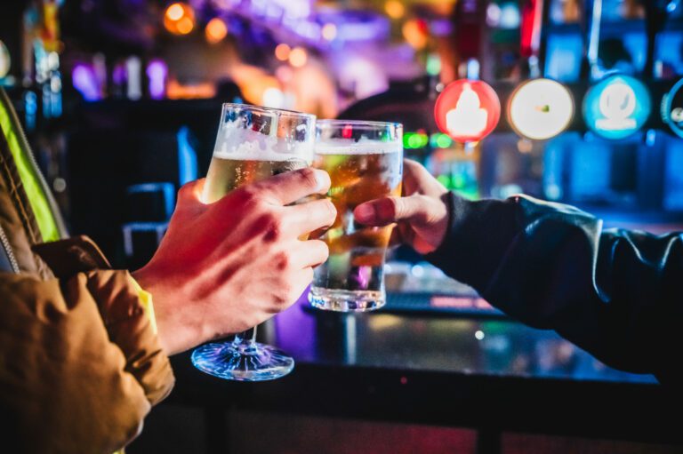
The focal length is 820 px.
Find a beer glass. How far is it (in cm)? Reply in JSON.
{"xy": [229, 171], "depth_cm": 56.0}
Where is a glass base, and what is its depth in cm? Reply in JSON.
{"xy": [242, 361], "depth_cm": 60.6}
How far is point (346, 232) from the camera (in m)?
0.64
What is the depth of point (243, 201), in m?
0.50
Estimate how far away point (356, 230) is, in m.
0.64
